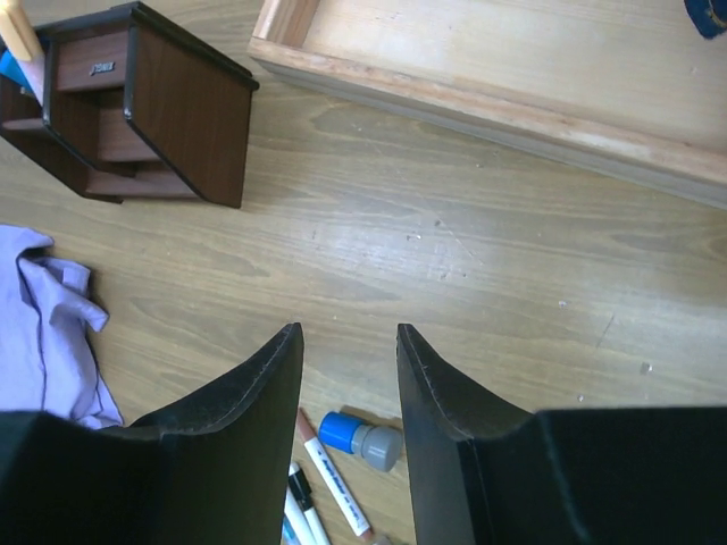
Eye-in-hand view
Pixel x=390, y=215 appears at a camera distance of 38 centimeters.
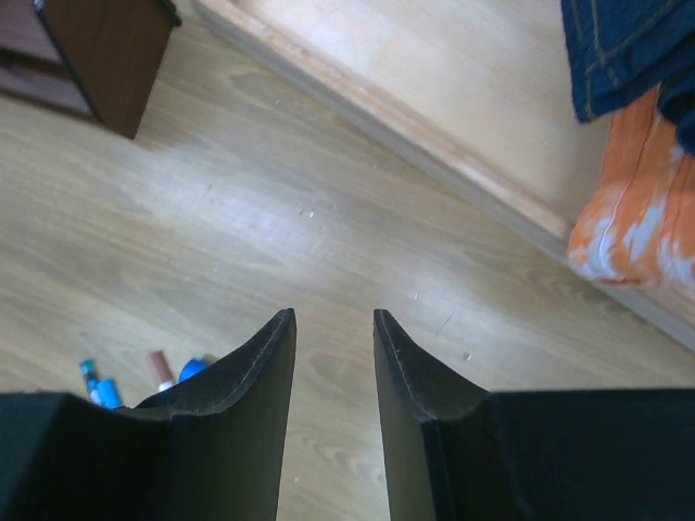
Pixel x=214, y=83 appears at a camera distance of 41 centimeters.
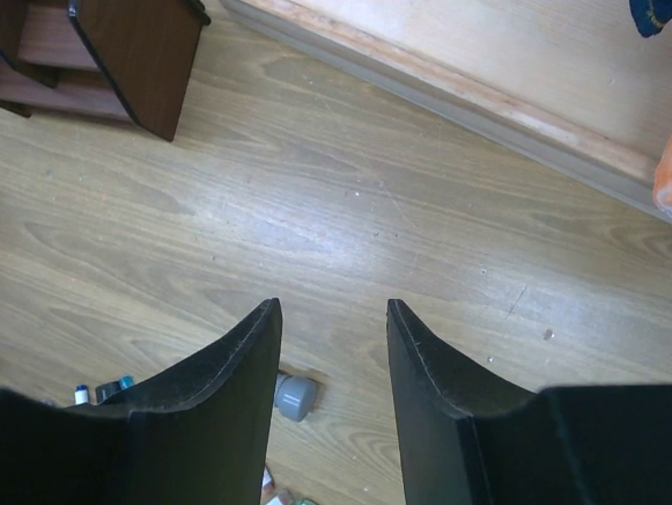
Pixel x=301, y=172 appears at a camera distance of 40 centimeters.
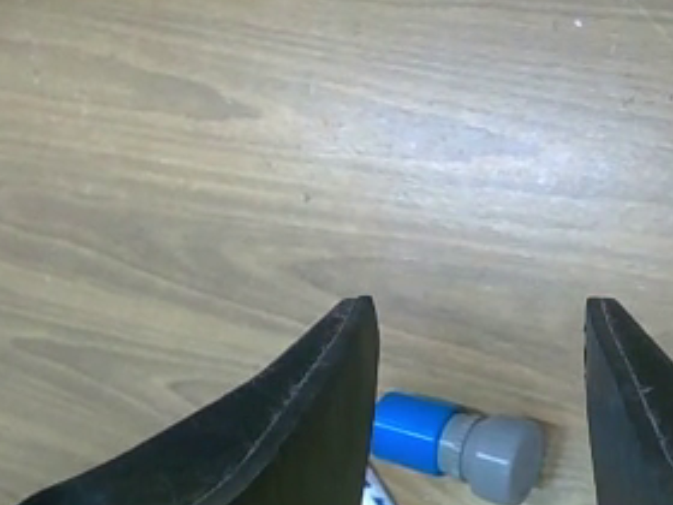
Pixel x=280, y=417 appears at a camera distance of 10 centimeters.
